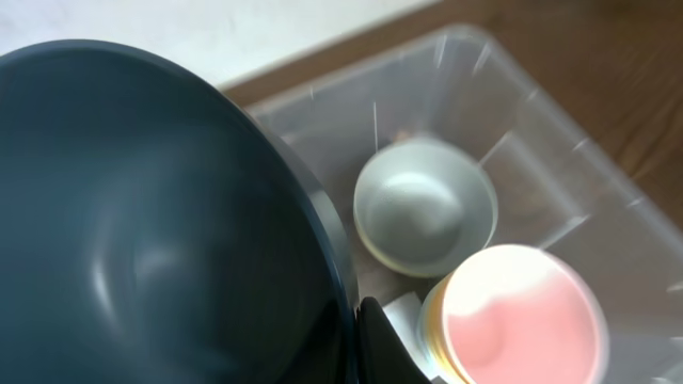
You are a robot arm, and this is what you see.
Depth estimate for point (423, 355), please. In cm, please. Tell me briefly. Answer: Maybe 30.0 centimetres.
Is point (527, 282) nearer to the point the photo was taken from than the pale grey bowl at (426, 209)? True or false? Answer: true
For this image, determine the depth of the dark blue round bowl at (139, 212). In cm, please. Answer in a sentence. Answer: It's 15.2 centimetres away.
Relative to the camera, is point (108, 361) nearer than point (390, 240)? True or false? Answer: true
